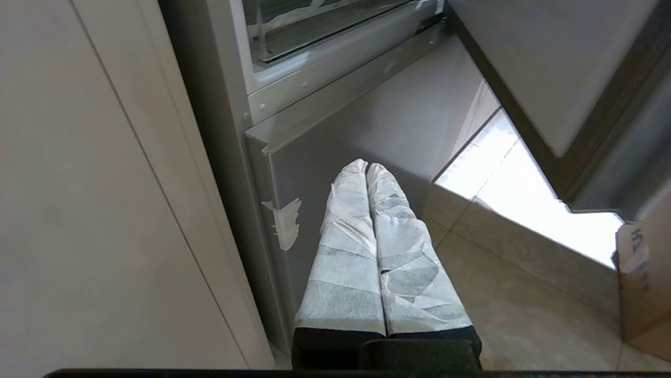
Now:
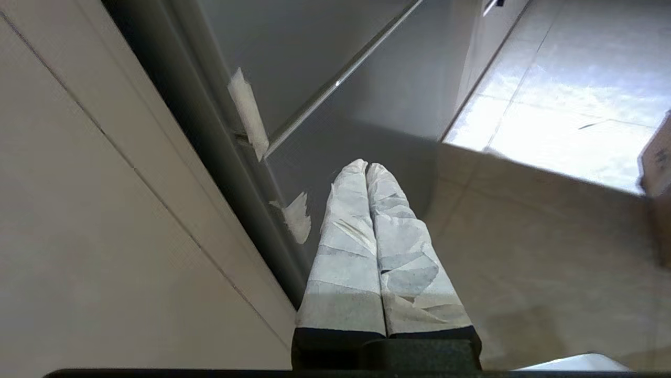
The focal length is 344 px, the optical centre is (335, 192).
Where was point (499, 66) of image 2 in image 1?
[497, 123]
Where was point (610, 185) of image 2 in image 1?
[586, 254]
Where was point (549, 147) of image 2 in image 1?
[534, 207]
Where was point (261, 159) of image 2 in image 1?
[265, 154]
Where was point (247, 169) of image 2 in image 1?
[247, 165]
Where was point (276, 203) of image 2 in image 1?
[269, 205]
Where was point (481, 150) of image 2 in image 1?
[469, 198]
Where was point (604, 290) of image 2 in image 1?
[568, 355]
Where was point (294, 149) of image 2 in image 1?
[299, 153]
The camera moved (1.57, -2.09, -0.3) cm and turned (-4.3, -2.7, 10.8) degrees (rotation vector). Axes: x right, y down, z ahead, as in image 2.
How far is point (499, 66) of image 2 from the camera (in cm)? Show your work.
Match in image 1: (497, 123)
Lens distortion: small
With the camera's turn undone = (497, 123) rotated by (4.3, 2.7, -10.8) degrees = (502, 62)
Shift in y = 62 - 66 = -4 px, too small to triangulate
Estimated depth ~ 160.9 cm
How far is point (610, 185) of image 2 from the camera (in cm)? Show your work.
Match in image 1: (586, 254)
Lens distortion: small
With the camera's turn undone = (586, 254) rotated by (4.3, 2.7, -10.8) degrees = (615, 179)
Shift in y = 179 - 185 = -6 px, too small to triangulate
Estimated depth ~ 114.8 cm
